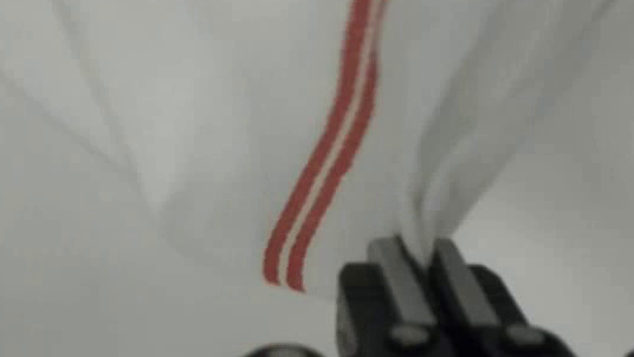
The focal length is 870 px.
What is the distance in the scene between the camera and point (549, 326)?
0.361 metres

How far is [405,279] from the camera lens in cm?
15.2

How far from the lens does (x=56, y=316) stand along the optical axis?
436 mm

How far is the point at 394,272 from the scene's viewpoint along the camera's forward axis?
0.155 meters

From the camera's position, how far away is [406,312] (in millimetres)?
140

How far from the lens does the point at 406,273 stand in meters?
0.154

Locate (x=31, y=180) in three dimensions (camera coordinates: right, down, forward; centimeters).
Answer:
(-13.2, 0.1, 39.0)

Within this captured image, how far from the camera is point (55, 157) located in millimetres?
380

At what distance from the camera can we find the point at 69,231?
40.1cm

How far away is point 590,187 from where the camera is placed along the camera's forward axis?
1.056 ft

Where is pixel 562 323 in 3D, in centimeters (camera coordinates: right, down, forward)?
(9.9, 5.9, 35.9)
